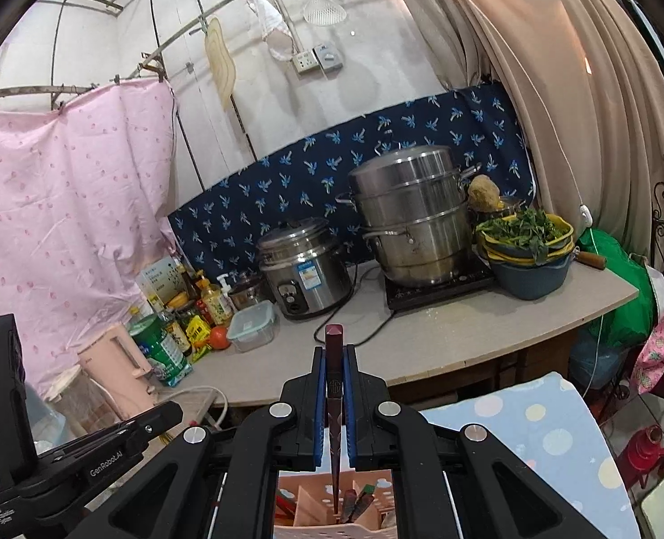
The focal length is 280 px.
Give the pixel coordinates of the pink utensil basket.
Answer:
(333, 535)

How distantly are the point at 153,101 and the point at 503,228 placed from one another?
1369 millimetres

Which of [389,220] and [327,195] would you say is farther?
[327,195]

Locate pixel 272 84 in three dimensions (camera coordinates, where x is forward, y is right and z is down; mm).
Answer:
(935, -241, -760)

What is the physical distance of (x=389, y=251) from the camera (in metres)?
0.653

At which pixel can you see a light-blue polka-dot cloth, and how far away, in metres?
[553,434], 0.249 metres

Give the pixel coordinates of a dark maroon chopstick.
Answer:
(334,389)

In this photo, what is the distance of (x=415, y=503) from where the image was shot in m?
0.039

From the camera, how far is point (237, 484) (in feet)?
0.143

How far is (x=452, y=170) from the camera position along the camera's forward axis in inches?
22.32

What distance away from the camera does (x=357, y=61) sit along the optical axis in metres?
0.869

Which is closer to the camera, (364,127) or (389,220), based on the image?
(389,220)

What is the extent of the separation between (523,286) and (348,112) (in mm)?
861

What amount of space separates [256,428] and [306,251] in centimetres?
71.4

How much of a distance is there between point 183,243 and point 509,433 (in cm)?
130.2

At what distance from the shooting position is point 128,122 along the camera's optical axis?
2.609 feet

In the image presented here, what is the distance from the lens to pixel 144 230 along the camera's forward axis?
3.043 ft

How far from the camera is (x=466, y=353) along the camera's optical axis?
1.521 feet

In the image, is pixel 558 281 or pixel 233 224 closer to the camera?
pixel 558 281

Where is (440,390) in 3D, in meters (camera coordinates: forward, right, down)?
(0.592, 0.265, 0.290)
